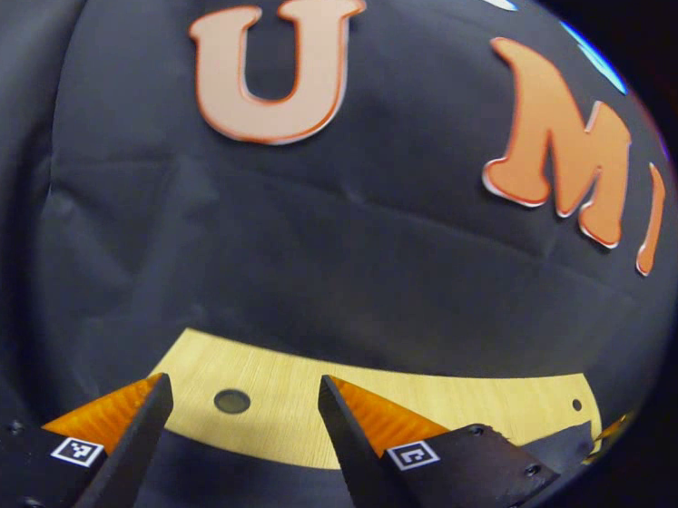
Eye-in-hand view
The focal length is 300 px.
Along the camera's viewing axis, point <169, 134> is 36.0 cm out.
The distance between the lens and point <443, 196> is 38.3 cm.
Point <195, 117> sits 35.3 cm from the camera.
The distance between the lens and point <23, 210> is 29.2 cm.
Going straight from point <169, 134> to point <113, 247> covers 26.9 cm.
Point <326, 204> has a depth from the camera of 39.8 cm.
